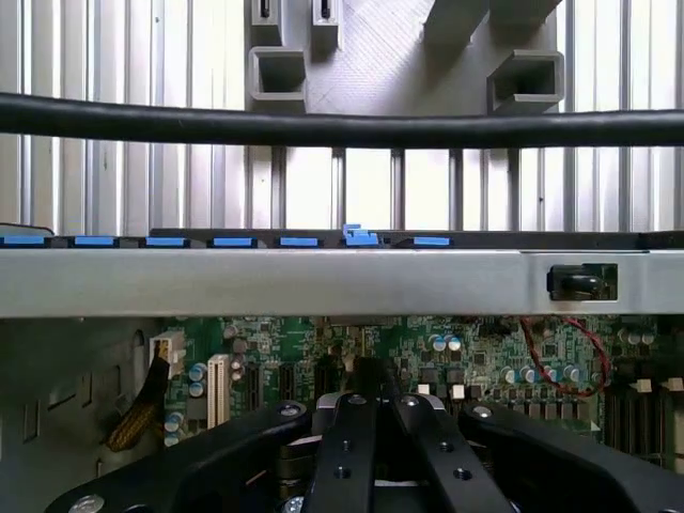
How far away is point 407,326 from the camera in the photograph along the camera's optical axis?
0.259 metres

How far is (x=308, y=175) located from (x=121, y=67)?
5.41 inches

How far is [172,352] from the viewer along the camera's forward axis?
9.14 inches

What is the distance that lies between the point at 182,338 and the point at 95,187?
0.366ft

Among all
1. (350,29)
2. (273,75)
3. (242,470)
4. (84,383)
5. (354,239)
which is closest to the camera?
(242,470)

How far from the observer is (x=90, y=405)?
187mm

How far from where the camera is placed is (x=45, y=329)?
154 millimetres

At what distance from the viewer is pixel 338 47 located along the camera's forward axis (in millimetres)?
269

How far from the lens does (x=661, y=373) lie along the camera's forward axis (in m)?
0.262

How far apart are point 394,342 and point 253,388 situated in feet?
0.292

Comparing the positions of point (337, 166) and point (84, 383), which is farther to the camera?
point (337, 166)

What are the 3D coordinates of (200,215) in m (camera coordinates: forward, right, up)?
(0.269, -0.090, 0.029)

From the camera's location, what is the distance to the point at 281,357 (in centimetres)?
25.6

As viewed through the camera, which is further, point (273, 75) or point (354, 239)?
point (273, 75)

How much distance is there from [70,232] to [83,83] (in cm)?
9.5

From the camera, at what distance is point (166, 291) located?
0.102 meters

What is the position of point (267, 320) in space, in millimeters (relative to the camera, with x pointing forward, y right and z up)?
(255, -45, -36)

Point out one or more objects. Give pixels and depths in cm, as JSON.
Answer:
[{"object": "case wall", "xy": [322, 280], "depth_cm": 10.5}]
